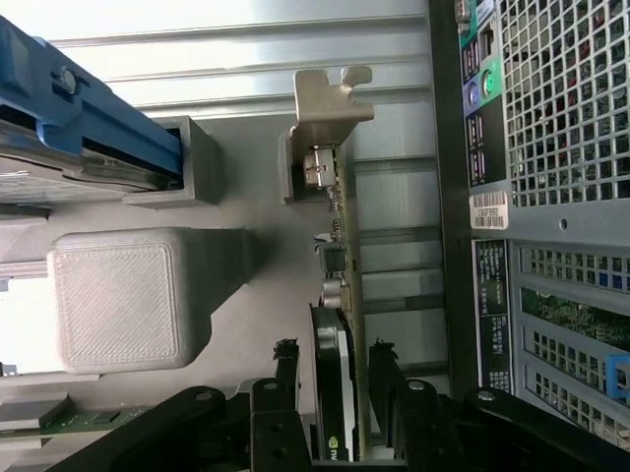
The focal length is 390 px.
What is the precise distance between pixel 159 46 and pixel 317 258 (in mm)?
149

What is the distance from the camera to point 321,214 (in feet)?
0.714

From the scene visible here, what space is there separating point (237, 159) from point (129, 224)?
2.74 inches

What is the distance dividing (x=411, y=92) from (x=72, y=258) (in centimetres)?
19.7

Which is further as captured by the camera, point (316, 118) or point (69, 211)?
point (69, 211)

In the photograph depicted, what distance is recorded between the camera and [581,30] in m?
0.119

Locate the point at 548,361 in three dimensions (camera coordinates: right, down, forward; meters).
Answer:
(0.109, 0.056, 0.178)

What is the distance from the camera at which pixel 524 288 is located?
0.195 meters

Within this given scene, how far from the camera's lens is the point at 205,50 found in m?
0.217

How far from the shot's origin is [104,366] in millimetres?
76

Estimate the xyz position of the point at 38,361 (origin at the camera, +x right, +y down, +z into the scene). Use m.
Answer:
(-0.143, 0.063, 0.199)

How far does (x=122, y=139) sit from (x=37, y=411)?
0.166 meters

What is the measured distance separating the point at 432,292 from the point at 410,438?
152 millimetres

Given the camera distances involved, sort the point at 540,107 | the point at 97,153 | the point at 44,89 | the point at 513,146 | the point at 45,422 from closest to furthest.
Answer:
the point at 44,89
the point at 97,153
the point at 540,107
the point at 513,146
the point at 45,422

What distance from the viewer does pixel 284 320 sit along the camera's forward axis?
21.9cm

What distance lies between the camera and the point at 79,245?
0.248ft

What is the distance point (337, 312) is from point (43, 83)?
0.379 ft

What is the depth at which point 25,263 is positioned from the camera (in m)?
0.200

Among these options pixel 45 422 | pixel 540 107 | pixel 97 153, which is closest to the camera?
pixel 97 153

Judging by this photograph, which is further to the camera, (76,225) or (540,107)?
(76,225)

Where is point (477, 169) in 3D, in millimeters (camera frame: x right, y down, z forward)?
(82, -36, 193)

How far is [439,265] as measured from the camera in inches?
8.78
